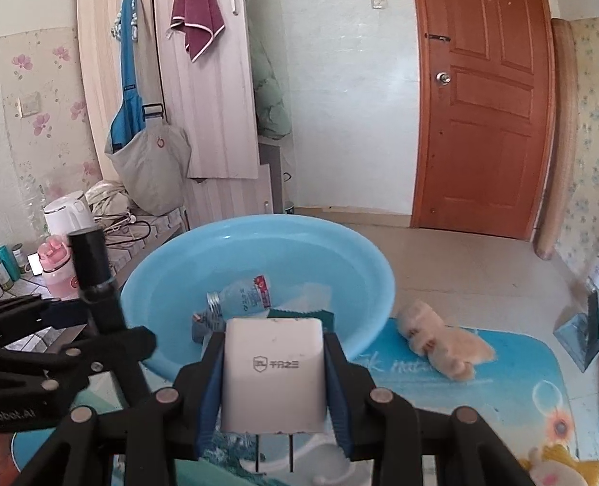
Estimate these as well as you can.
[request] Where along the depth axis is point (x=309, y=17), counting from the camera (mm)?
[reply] 1167 millimetres
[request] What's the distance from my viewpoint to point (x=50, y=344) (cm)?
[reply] 45.3 centimetres
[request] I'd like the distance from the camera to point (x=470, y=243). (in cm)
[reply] 149.8 centimetres
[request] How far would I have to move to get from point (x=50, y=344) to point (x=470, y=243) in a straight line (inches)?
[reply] 74.2 inches
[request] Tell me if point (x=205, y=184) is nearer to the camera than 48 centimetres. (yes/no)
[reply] No
